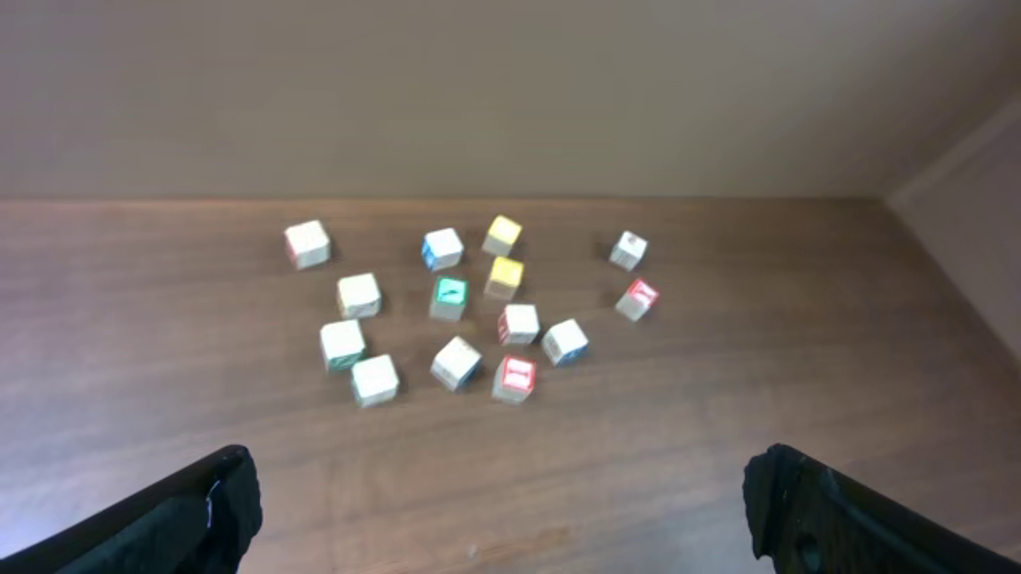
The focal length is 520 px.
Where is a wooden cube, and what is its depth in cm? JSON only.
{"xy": [307, 239], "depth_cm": 49.0}
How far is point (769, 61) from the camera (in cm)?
56.1
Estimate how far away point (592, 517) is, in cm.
45.0
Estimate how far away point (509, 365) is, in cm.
47.6
